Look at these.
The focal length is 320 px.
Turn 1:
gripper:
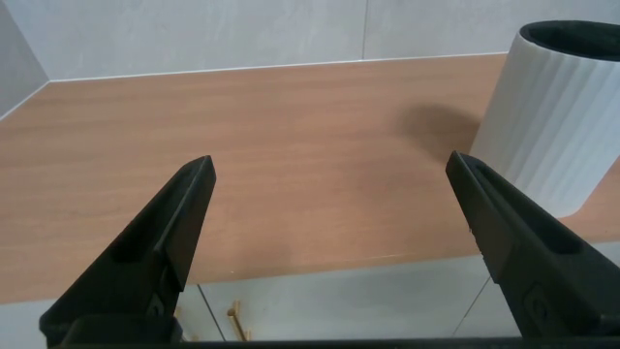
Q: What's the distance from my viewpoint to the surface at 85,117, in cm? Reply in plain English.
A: The surface at 85,117 lies at roughly 61.8 cm from the camera.
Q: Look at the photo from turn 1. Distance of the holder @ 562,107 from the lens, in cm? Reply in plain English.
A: Judging by eye, the holder @ 562,107 is 32.7 cm from the camera.
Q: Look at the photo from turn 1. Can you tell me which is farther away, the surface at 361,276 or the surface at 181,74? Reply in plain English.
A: In terms of distance to the camera, between the surface at 361,276 and the surface at 181,74 the larger belongs to the surface at 181,74.
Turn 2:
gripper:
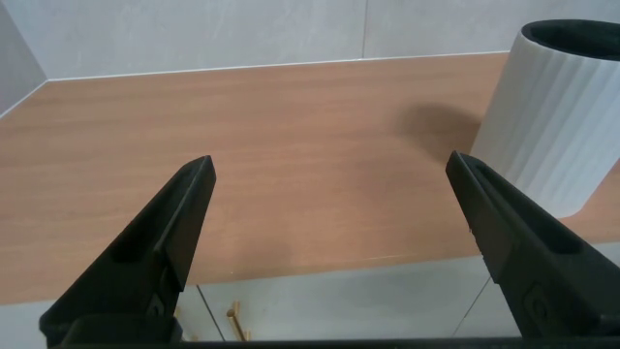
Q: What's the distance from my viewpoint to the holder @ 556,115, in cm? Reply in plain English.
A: From the lens, the holder @ 556,115 is about 33.2 cm away.
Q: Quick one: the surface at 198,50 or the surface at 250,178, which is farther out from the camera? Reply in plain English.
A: Between the surface at 250,178 and the surface at 198,50, the more distant from the lens is the surface at 198,50.
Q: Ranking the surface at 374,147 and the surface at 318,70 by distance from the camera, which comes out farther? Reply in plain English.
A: Comparing the surface at 374,147 with the surface at 318,70, the object at greater depth is the surface at 318,70.
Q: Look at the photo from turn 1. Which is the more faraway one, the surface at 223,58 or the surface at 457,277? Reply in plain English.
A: Between the surface at 457,277 and the surface at 223,58, the one that lies farther from the camera is the surface at 223,58.
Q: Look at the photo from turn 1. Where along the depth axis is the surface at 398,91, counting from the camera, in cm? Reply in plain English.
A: The surface at 398,91 sits 69.7 cm from the camera.
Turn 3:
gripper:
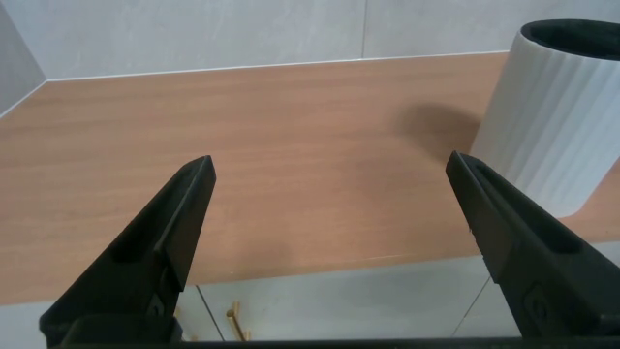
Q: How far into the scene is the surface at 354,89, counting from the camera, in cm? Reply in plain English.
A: Measured from the camera, the surface at 354,89 is 69.6 cm away.
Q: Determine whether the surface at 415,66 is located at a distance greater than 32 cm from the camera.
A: Yes.
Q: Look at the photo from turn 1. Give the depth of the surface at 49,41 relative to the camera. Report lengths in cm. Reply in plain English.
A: The distance between the lens and the surface at 49,41 is 69.9 cm.
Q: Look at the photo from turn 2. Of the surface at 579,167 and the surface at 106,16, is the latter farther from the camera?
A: Yes.
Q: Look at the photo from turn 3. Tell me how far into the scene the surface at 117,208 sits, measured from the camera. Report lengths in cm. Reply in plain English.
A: The surface at 117,208 sits 42.3 cm from the camera.
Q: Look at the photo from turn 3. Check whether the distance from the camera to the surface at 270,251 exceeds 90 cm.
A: No.
